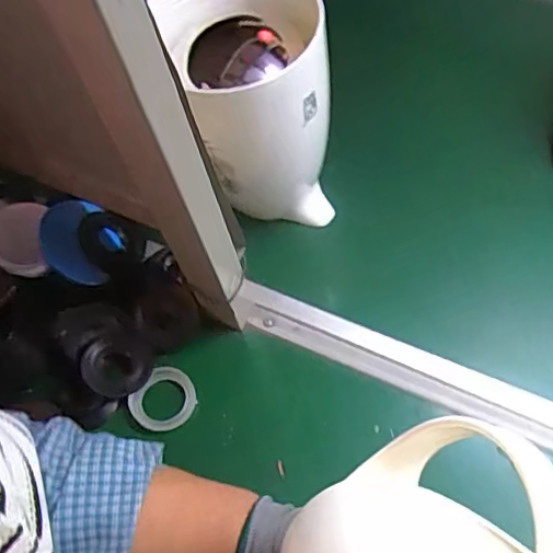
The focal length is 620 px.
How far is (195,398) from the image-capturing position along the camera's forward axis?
558 mm

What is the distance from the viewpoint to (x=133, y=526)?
364mm

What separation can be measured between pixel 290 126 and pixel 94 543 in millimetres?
341

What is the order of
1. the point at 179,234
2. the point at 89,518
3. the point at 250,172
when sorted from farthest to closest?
the point at 250,172 → the point at 179,234 → the point at 89,518

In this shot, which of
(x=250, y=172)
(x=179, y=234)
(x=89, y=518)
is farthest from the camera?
(x=250, y=172)

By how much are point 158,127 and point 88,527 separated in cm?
25.4

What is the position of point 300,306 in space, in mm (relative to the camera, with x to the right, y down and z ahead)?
(25, 31, 584)

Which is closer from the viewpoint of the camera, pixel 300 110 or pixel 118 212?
pixel 300 110

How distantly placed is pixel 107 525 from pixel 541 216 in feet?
1.605

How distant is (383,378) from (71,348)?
278 mm

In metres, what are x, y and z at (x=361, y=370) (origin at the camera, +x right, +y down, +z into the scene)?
(0.079, 0.088, 0.556)

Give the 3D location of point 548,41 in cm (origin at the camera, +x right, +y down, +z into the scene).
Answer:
(26.9, -22.6, 62.9)

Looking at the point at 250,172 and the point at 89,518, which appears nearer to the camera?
the point at 89,518

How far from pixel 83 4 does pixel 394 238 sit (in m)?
0.366

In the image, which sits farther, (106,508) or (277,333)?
(277,333)

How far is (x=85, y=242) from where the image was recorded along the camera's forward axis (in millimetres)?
610

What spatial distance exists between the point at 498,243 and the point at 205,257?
0.991 ft

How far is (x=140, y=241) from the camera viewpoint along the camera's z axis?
62.7cm

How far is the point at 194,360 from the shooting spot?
0.574 metres

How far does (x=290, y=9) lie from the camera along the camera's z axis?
55.8cm

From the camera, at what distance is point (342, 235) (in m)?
0.640

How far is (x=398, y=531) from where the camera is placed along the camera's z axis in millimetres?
299

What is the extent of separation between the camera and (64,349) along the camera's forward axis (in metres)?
0.570
